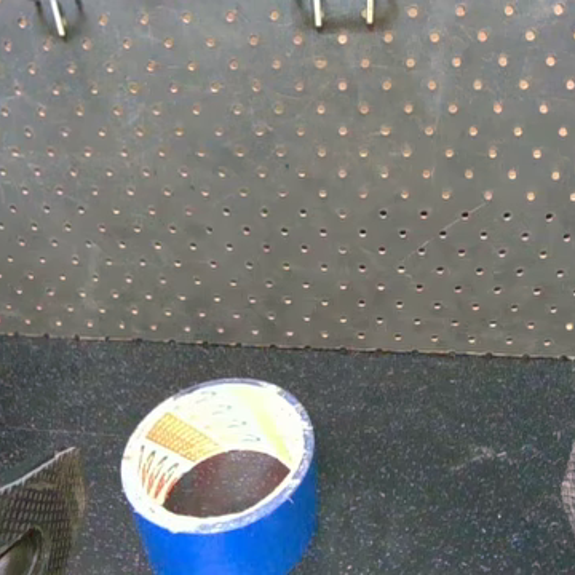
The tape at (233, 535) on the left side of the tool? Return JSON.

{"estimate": true}

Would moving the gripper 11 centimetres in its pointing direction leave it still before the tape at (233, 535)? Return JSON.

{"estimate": false}

